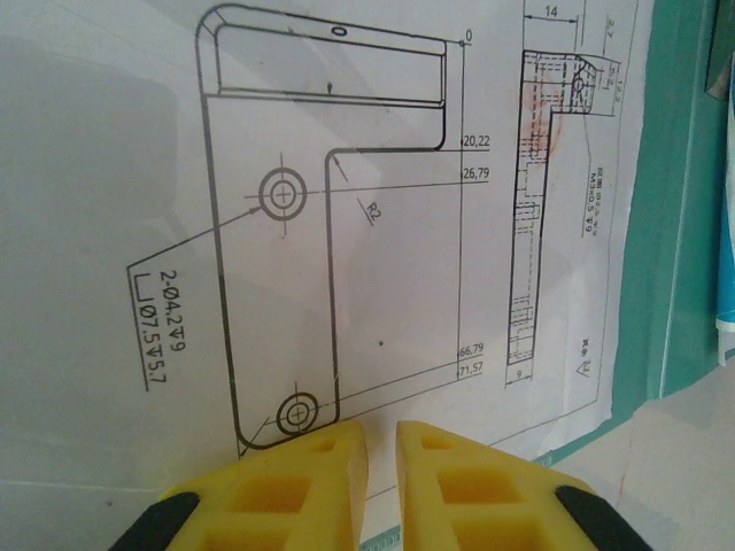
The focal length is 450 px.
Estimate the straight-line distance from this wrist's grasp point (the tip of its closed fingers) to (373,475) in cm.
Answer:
2.1

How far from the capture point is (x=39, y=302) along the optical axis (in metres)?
0.07

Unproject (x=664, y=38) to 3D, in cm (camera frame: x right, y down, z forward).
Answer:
(9.2, -7.3, 13.9)

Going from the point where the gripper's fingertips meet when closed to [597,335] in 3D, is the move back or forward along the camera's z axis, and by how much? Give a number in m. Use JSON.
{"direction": "forward", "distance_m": 0.057}

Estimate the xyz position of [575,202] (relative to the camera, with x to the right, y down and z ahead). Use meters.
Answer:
(0.060, -0.021, 0.131)

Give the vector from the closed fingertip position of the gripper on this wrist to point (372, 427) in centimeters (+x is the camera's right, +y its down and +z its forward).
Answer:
(0.0, 0.1, 1.3)

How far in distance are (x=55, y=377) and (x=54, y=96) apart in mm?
43

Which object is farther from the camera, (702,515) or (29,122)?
(702,515)

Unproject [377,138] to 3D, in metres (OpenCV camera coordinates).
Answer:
(0.002, -0.028, 0.093)

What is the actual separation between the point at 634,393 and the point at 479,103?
5.18 inches

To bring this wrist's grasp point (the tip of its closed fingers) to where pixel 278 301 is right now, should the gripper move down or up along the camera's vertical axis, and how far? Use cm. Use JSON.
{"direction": "up", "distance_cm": 3.0}

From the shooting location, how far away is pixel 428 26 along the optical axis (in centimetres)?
9.4

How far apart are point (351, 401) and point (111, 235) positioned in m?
0.06

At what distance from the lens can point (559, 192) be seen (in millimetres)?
126

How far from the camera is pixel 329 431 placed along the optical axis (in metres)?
0.08

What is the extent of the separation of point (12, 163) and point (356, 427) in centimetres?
7.2

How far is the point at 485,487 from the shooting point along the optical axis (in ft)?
0.23

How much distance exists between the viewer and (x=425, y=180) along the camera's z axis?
0.10m

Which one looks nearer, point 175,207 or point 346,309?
point 175,207

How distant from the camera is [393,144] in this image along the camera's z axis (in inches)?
3.75

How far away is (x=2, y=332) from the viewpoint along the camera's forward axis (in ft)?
0.22

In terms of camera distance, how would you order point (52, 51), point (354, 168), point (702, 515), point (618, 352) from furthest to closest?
point (702, 515)
point (618, 352)
point (354, 168)
point (52, 51)

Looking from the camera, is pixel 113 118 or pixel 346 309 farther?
pixel 346 309

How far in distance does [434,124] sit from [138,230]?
2.52 inches

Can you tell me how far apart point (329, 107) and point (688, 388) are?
0.20 metres

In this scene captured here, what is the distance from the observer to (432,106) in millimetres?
98

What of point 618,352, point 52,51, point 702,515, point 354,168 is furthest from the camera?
point 702,515
